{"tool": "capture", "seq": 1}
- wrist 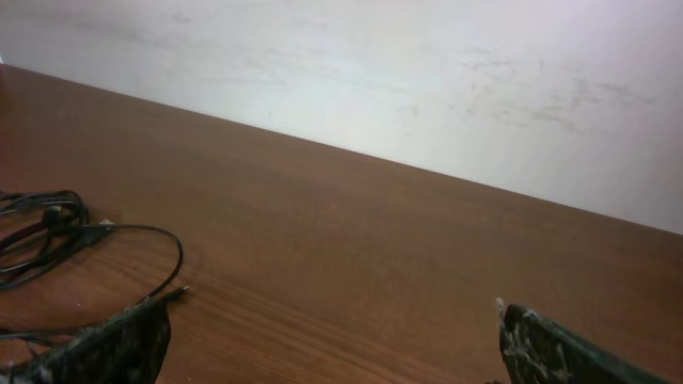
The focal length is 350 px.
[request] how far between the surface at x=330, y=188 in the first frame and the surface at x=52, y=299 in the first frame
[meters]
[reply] ~0.335 m.
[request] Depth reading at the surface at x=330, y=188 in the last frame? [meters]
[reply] ~0.515 m.
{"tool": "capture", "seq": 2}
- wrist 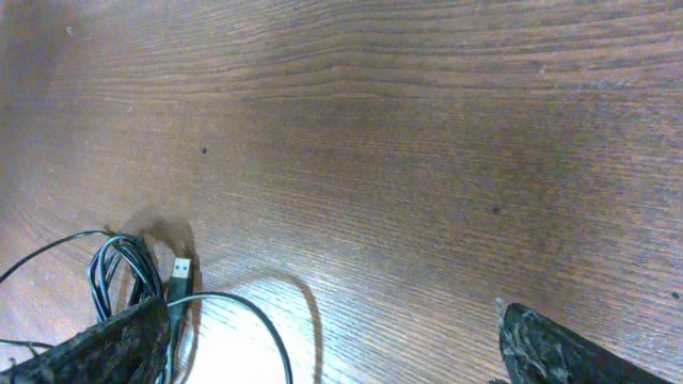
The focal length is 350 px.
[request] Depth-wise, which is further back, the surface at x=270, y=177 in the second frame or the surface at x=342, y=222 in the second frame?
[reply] The surface at x=270, y=177 in the second frame.
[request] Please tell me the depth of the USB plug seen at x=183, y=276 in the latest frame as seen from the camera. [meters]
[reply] ~0.235 m.
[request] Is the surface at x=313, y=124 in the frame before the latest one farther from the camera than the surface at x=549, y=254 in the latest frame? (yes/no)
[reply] Yes.
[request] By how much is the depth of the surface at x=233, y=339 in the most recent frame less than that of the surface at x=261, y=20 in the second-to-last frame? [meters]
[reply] 0.392 m.
